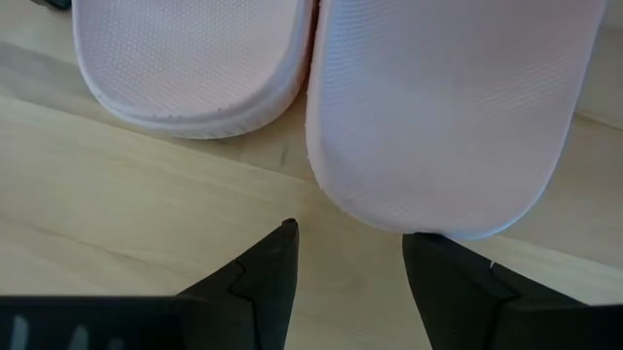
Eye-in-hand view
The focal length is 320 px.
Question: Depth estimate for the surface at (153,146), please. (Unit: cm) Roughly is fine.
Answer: Approximately 12 cm.

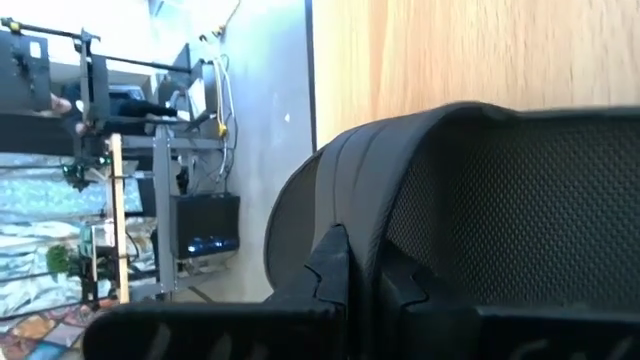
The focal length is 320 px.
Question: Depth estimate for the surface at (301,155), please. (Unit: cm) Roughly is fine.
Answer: Approximately 197 cm.

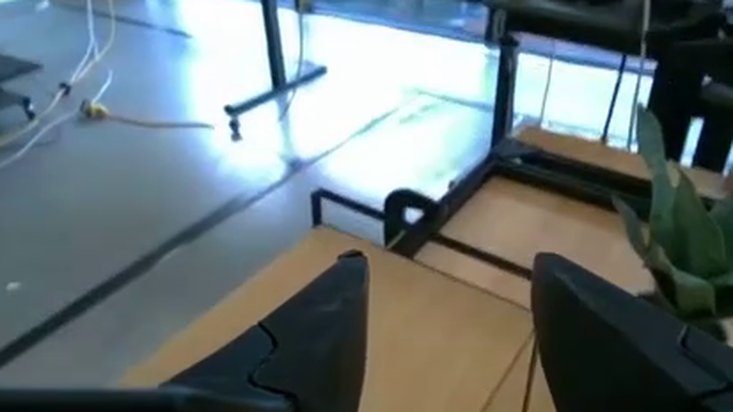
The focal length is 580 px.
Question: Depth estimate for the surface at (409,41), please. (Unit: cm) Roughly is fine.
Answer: Approximately 382 cm.

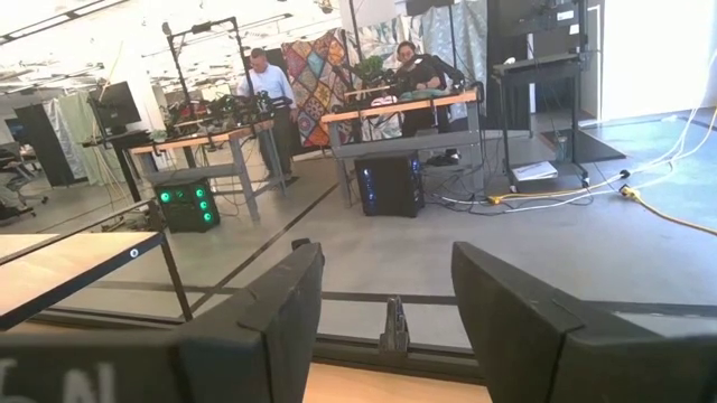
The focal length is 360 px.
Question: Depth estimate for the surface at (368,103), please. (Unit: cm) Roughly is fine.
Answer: Approximately 309 cm.

